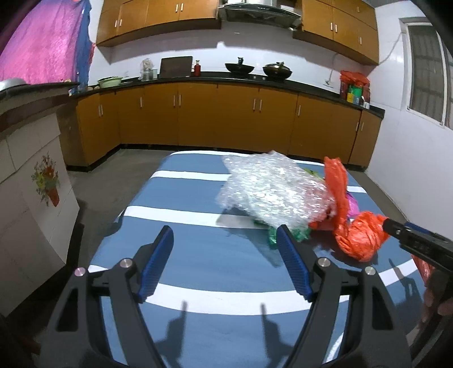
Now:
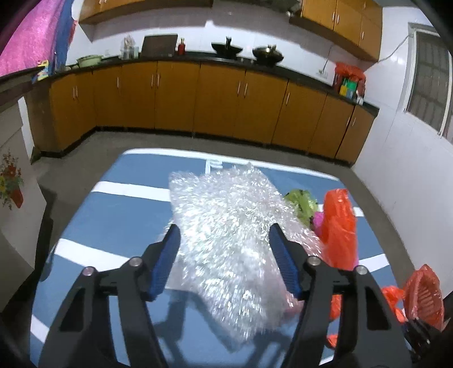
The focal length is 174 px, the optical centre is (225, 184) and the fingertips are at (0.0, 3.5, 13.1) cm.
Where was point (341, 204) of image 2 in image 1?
[338, 171]
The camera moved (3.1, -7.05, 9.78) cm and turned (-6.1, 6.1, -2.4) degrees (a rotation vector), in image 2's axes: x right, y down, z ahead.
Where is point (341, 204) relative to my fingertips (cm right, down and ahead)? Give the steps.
Match in image 1: (338, 171)
Lens distortion: too large to triangulate
Estimated depth ≈ 14.2 cm
Right of the camera ≈ 11.2 cm
Down from the camera ≈ 1.9 cm
From the fingertips = (right, down, depth) - fingertips = (11.2, 1.9, 14.2) - (0.0, 3.5, 13.1) = (11.2, -1.6, 1.1) cm
Between the fingers? no
